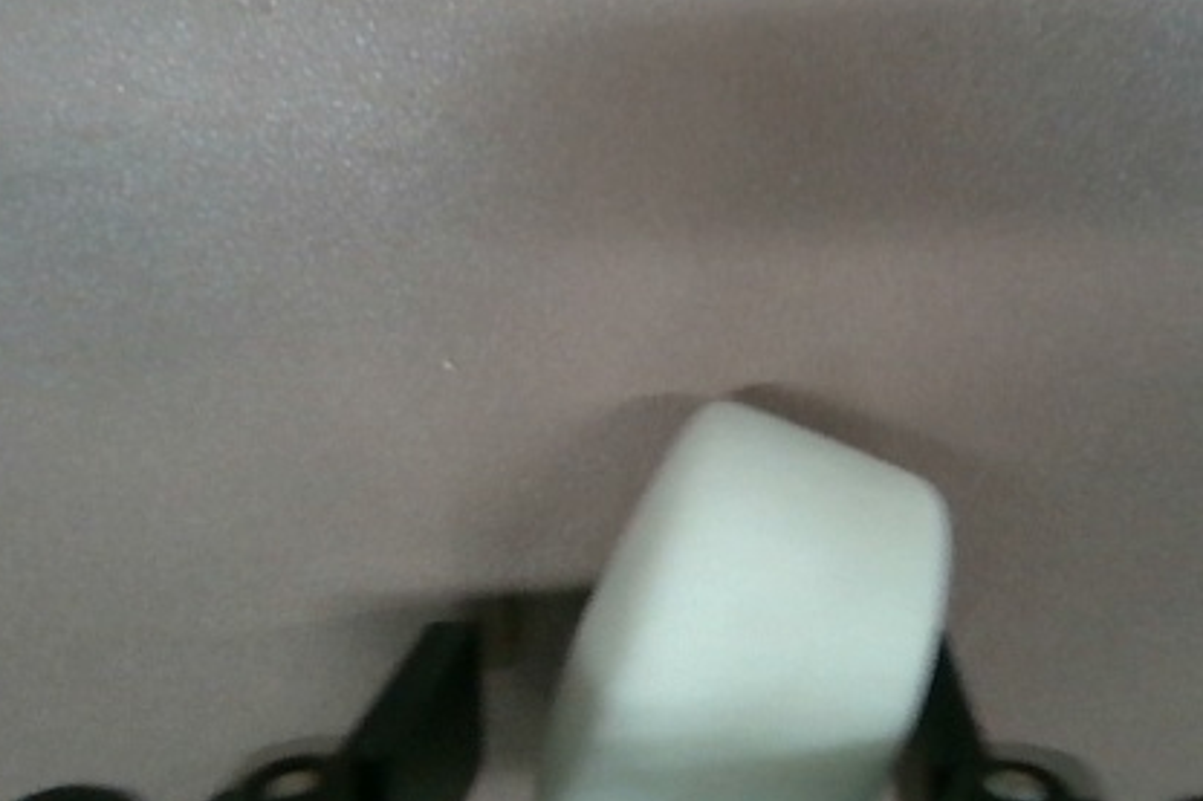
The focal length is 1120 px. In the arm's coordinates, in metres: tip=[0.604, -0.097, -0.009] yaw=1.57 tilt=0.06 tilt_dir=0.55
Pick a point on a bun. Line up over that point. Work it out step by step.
Bun: at (744, 666)
Going straight down, the gripper lands at: (681, 722)
Offset right in the image ≈ 0.009 m
Offset up in the image ≈ 0.027 m
Image right, in the arm's axes = (cos(yaw), sin(yaw)) = (cos(1.57), sin(1.57)) = (0.001, 1.000)
Image up, in the arm's axes = (-sin(yaw), cos(yaw)) = (-1.000, 0.001)
Move = offset right × image right + offset up × image up = 0.009 × (0.001, 1.000) + 0.027 × (-1.000, 0.001) = (-0.027, 0.009) m
New position = tip + move = (0.604, -0.097) + (-0.027, 0.009) = (0.577, -0.088) m
Length of the move = √((-0.027)² + 0.009²) = 0.028 m
Lined up before the move (within 0.02 m)? 0.028 ≥ 0.02, so no
